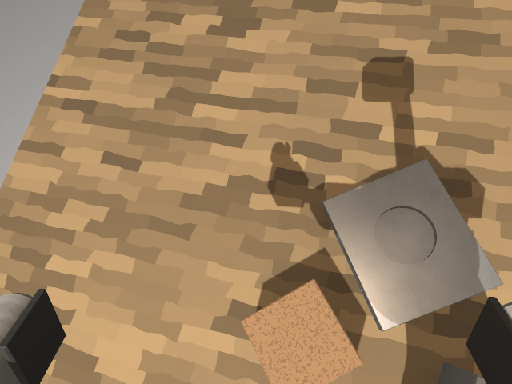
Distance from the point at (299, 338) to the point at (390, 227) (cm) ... 12
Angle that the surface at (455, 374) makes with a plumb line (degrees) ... 0
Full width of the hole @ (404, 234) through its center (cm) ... 5
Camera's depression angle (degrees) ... 69
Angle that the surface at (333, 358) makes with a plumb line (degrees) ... 90
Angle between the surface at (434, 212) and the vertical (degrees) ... 90
